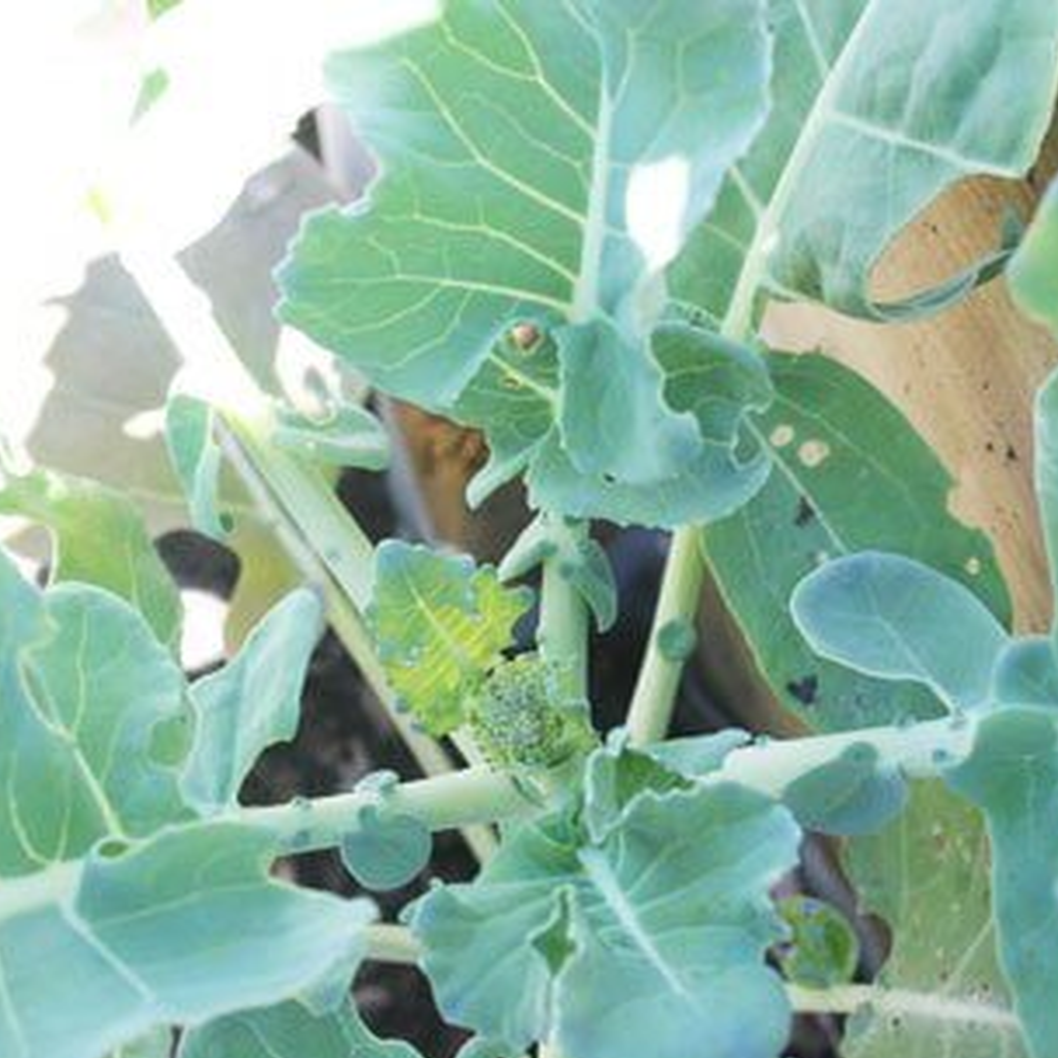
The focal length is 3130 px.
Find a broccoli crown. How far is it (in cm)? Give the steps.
Location: (530, 715)
Opposite edges: (478, 690), (593, 746)
Span in the image = sqrt((593 - 478)^2 + (746 - 690)^2) = 128 px
Physical span: about 3.0 cm
Distance = focal length * physical span / span in the image = 3130 * 3.0 / 128 = 73.4 cm
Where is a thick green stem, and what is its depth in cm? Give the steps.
Location: (290, 492)
Opposite edges: (144, 248), (492, 854)
Span in the image = sqrt((492 - 144)^2 + (854 - 248)^2) = 699 px
Physical span: about 18.5 cm
Distance = focal length * physical span / span in the image = 3130 * 18.5 / 699 = 82.8 cm
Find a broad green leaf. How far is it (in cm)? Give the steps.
Location: (624, 941)
Opposite edges: (422, 962), (777, 924)
Span in the image = sqrt((777 - 422)^2 + (962 - 924)^2) = 357 px
Physical span: about 7.4 cm
Distance = focal length * physical span / span in the image = 3130 * 7.4 / 357 = 64.9 cm
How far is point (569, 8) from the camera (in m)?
0.696
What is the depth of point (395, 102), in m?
0.705
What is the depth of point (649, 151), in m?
0.686
